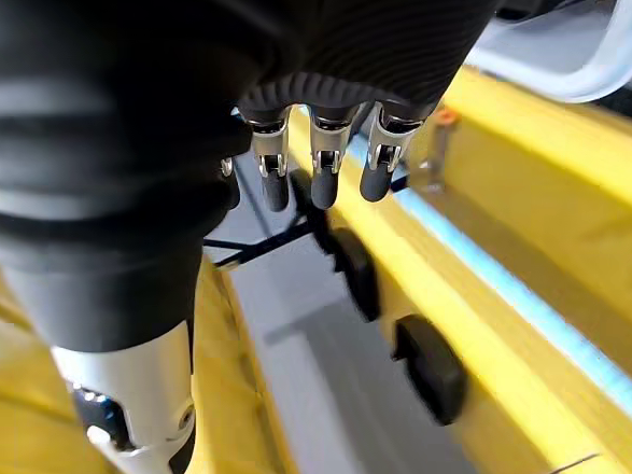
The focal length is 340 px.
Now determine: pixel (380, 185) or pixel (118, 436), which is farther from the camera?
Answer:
Pixel (380, 185), it's more distant.
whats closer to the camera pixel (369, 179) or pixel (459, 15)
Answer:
That would be pixel (459, 15).
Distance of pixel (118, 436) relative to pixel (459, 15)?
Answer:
About 11 cm apart.
